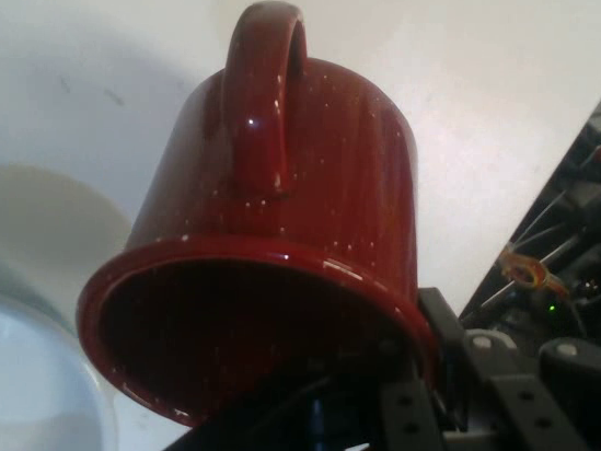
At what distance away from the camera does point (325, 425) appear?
134mm

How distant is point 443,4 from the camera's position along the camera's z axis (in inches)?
14.43

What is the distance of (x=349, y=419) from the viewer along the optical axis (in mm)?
138

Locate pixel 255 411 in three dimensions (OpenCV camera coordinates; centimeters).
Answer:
(-0.8, 3.4, 12.2)

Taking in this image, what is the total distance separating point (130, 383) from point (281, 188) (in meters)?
0.079

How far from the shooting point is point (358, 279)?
0.136 metres

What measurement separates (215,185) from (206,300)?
0.263 feet

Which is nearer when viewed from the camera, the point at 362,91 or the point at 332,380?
the point at 332,380

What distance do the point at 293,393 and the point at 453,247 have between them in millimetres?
282

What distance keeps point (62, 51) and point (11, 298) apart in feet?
0.441

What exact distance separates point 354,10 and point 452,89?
0.234ft

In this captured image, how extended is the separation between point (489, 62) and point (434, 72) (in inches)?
1.29

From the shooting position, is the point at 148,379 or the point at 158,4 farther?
the point at 158,4

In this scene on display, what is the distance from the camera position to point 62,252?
14.09 inches

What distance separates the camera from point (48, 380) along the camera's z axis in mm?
368

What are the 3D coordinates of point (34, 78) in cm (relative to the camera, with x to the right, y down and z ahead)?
(-13.6, -7.6, 33.9)

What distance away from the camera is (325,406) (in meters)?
0.133

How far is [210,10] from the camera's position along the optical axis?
347 mm

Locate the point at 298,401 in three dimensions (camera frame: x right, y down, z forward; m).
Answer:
(0.000, 0.034, 0.127)

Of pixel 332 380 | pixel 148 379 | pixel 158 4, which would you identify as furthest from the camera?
pixel 158 4

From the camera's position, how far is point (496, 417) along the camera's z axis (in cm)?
11.5

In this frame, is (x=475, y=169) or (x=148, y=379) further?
(x=475, y=169)

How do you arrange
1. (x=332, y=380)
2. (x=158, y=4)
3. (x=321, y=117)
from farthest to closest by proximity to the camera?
(x=158, y=4)
(x=321, y=117)
(x=332, y=380)
